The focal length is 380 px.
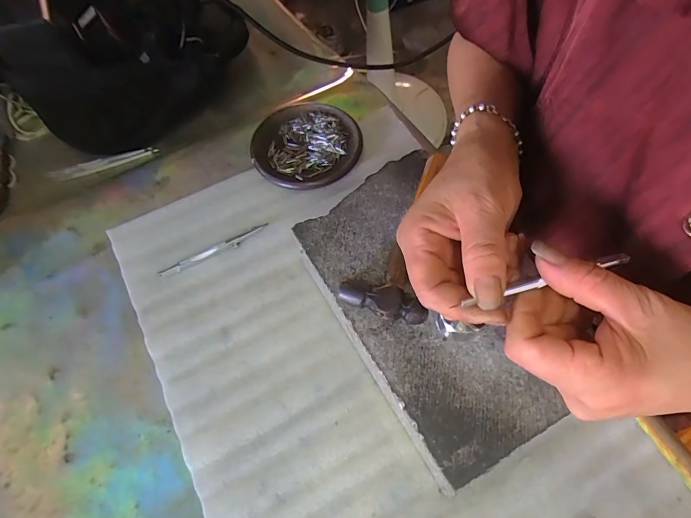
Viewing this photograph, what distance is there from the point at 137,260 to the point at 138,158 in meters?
0.14

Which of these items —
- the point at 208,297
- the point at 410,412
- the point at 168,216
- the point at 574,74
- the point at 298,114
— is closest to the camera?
the point at 574,74

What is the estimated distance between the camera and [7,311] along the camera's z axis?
382 millimetres

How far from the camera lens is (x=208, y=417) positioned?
0.31 m

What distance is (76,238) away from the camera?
40.7cm

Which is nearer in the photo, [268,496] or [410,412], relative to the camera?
[410,412]

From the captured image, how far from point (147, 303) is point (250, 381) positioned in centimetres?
12.5

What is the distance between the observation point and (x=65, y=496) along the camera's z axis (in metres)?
0.30

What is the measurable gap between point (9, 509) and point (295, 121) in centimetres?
41.5

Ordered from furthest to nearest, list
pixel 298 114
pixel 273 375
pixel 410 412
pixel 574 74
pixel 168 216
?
pixel 298 114 > pixel 168 216 > pixel 273 375 > pixel 410 412 > pixel 574 74

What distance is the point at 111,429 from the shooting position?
0.32m

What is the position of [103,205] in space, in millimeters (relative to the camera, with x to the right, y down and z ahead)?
(-245, -53, 424)

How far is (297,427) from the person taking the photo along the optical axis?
0.30 m

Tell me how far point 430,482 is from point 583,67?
0.952 ft

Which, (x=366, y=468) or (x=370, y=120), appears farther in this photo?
(x=370, y=120)

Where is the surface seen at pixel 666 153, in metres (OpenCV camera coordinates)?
(0.162, -0.053, 0.182)

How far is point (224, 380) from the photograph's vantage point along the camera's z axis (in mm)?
326

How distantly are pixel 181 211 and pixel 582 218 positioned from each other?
1.168ft

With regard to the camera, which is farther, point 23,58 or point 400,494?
point 23,58

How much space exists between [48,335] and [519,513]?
41.9cm

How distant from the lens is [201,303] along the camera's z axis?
36.3 cm

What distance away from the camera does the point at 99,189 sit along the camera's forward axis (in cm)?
44.6

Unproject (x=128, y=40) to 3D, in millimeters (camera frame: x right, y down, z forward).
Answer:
(-264, -268, 520)
